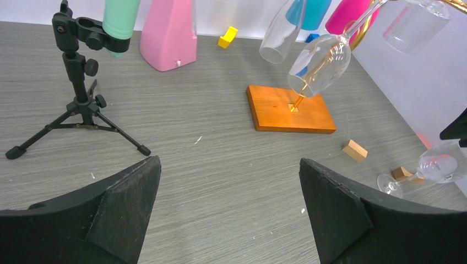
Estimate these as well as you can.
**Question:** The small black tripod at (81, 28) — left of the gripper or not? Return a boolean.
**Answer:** true

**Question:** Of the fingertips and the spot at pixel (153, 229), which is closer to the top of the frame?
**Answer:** the fingertips

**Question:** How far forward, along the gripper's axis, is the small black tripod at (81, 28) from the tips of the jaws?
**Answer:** 16.6 centimetres

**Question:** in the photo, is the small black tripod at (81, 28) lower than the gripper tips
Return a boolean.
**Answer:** false

